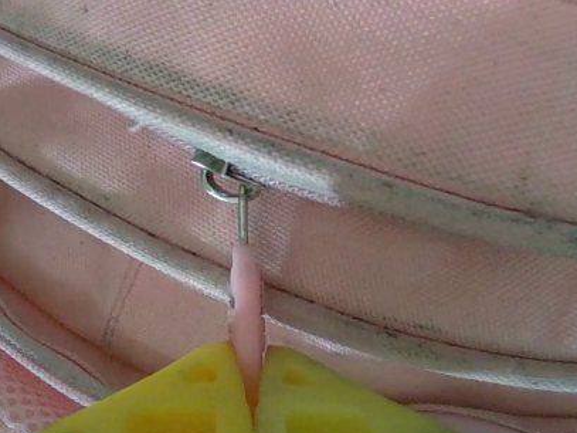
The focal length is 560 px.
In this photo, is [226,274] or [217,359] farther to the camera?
[226,274]

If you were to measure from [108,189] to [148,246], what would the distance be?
1.6cm

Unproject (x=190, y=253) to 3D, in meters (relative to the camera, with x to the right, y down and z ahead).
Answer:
(-0.020, 0.008, 0.116)

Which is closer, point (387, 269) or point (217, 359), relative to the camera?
point (217, 359)

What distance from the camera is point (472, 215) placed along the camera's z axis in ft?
0.292

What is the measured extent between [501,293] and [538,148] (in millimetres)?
30

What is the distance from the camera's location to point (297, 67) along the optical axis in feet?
0.299

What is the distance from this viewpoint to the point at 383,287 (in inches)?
4.26

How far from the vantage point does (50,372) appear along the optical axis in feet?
0.426

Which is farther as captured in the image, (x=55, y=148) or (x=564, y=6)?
(x=55, y=148)

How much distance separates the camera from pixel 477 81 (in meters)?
0.088

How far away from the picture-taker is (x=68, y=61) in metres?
0.099

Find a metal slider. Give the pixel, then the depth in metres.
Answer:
(224,176), 0.103 metres

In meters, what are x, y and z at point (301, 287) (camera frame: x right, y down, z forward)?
(0.002, 0.014, 0.111)

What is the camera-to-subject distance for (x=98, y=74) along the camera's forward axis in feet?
0.319

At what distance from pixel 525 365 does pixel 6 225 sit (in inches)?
4.92

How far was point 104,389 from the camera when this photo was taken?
0.421 ft

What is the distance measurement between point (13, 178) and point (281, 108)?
0.068 metres
